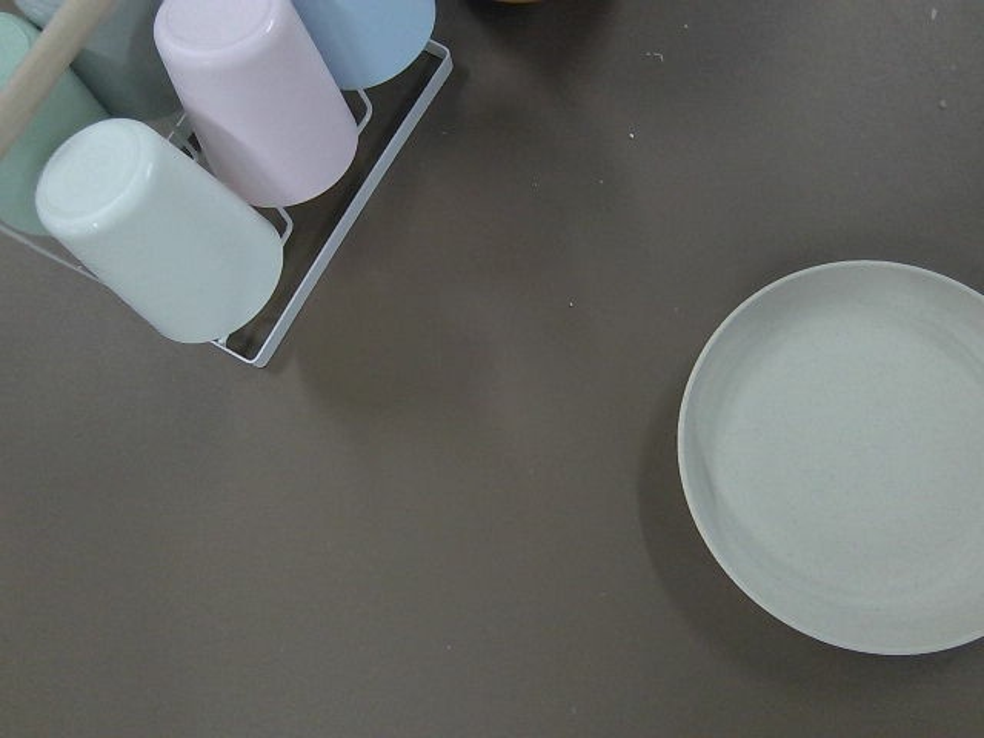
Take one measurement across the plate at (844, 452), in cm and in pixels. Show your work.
Physical span ≈ 19.7 cm
Opposite edges: (831, 263), (831, 644)
Span in the image = 644 - 263 = 381 px
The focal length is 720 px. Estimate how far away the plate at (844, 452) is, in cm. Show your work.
Distance from the camera = focal length * physical span / span in the image = 720 * 19.7 / 381 = 37.2 cm
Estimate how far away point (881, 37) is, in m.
0.429
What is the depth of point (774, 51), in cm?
43.4
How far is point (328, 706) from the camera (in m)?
0.389
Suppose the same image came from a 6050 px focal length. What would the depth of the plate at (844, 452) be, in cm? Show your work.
Distance from the camera = focal length * physical span / span in the image = 6050 * 19.7 / 381 = 312.8 cm
